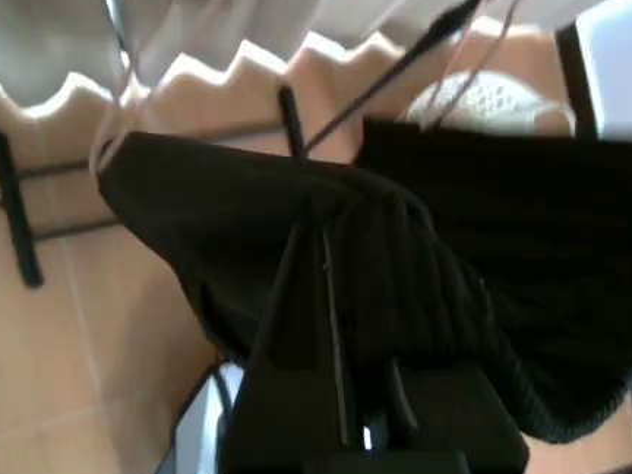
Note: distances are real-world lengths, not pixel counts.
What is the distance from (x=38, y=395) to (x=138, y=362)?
23.7cm

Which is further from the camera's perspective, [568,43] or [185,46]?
[568,43]

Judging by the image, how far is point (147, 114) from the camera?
49.62 inches

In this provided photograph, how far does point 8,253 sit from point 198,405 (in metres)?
0.61

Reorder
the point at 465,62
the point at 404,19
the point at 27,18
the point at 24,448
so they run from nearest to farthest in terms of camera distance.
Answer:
the point at 27,18, the point at 24,448, the point at 404,19, the point at 465,62

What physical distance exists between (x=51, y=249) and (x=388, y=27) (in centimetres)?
107.9

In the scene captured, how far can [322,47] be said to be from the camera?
4.628 ft

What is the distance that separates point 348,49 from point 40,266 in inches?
40.72

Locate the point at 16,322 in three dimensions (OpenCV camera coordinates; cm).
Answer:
(-72.2, 20.6, 113.1)

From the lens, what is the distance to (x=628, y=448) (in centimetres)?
163.1

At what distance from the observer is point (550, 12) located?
1.47m

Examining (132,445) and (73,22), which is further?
(132,445)

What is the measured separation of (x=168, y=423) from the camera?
120.3cm

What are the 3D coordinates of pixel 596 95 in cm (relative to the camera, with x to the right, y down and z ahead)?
(91.7, -46.3, 158.0)

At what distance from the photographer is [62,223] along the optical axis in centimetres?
118.2

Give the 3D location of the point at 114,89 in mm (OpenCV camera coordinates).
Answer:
(-509, -372, 1201)

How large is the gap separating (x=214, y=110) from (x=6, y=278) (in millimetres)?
673

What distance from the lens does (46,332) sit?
114.7 cm

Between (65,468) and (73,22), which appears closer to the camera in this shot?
(73,22)

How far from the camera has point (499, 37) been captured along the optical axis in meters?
1.52

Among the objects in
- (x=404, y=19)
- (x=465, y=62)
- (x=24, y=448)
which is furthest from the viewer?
(x=465, y=62)

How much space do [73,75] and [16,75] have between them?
164 millimetres

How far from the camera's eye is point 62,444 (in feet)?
3.70
